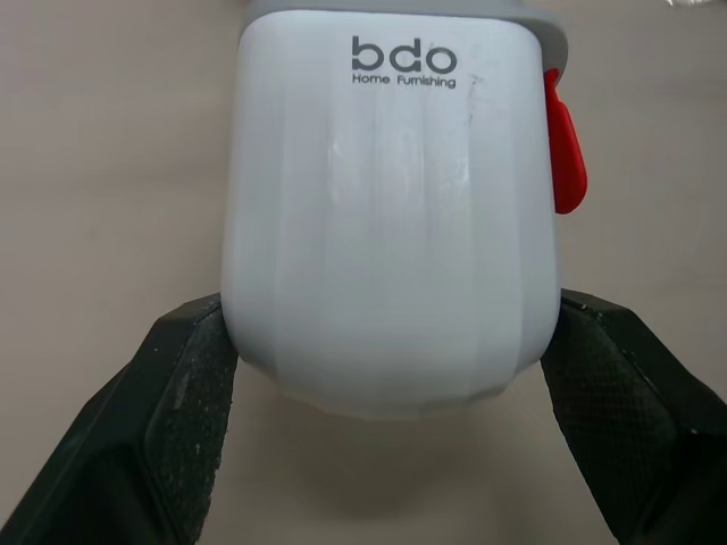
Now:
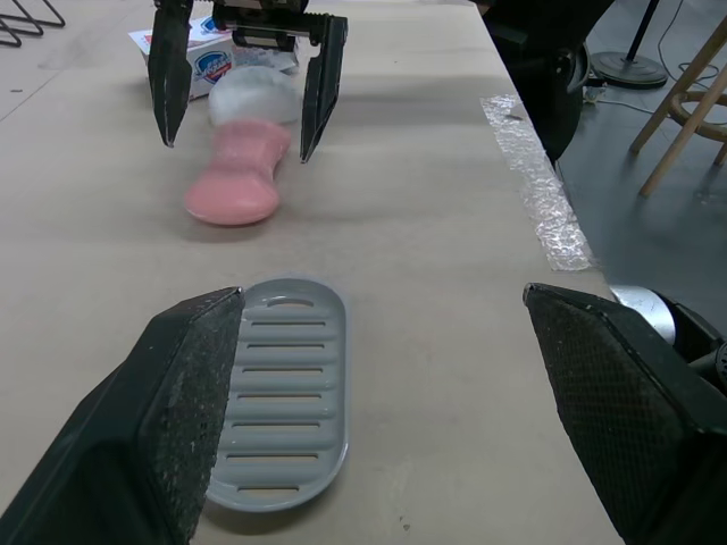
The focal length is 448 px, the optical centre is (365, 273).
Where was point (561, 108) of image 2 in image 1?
out of view
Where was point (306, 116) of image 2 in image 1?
out of view
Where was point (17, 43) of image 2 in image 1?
out of view
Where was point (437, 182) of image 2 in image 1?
out of view
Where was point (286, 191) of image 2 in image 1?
out of view
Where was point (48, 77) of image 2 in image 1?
out of view
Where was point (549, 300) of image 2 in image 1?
on the gripper
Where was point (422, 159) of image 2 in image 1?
out of view
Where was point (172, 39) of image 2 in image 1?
out of view
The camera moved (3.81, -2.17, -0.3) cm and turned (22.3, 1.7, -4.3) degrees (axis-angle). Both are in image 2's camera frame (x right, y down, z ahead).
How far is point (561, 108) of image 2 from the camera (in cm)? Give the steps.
In image 1: out of view, so can't triangulate
Depth ≈ 91.8 cm
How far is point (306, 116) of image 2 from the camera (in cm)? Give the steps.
In image 1: out of view, so can't triangulate
Depth ≈ 23.0 cm
